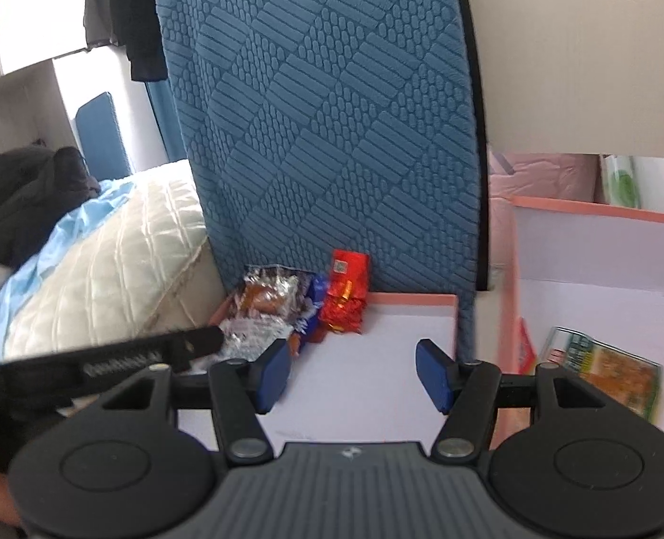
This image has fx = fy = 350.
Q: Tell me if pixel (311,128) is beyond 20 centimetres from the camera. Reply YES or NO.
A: YES
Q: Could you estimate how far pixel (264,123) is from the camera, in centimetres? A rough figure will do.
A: 36 centimetres
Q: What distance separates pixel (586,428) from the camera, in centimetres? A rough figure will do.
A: 5 centimetres
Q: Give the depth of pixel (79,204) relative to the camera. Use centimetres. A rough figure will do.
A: 60 centimetres
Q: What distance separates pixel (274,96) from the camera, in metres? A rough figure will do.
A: 0.34 metres
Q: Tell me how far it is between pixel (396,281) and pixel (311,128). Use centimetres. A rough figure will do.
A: 20 centimetres
